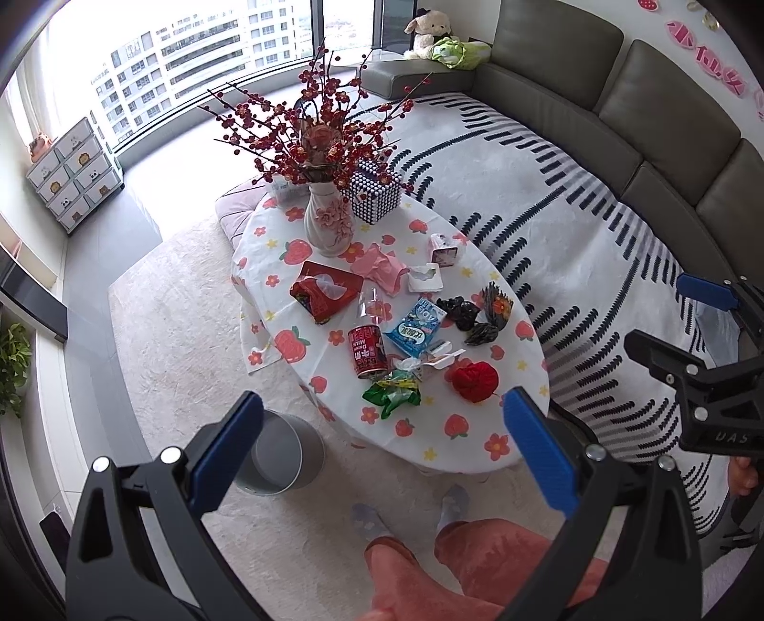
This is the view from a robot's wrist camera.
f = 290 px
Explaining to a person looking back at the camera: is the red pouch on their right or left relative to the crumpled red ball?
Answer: right
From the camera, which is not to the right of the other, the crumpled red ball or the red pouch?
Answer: the red pouch
